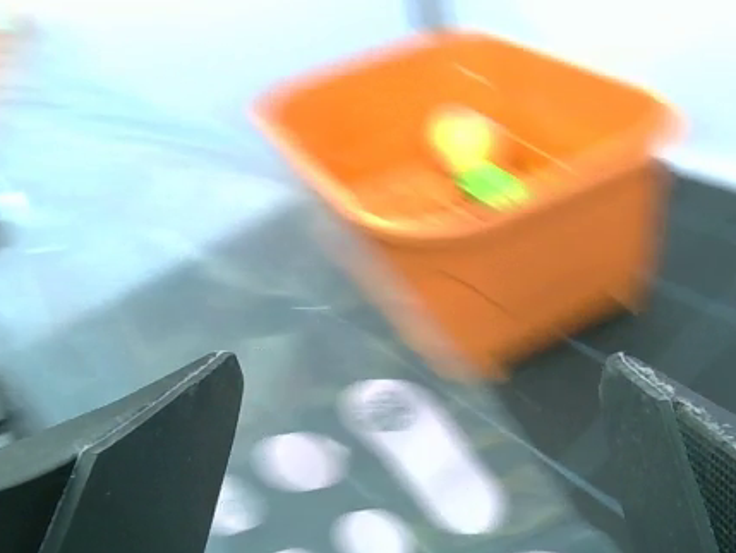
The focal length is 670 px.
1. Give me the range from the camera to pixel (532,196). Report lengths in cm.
roughly 44.2 cm
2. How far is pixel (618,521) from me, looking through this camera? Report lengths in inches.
roughly 16.6 in
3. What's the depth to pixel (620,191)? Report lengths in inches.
roughly 18.9 in
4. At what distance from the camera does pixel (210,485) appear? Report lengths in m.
roughly 0.134 m
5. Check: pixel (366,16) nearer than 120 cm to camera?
yes
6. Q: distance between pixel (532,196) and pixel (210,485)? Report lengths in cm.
roughly 35.1 cm
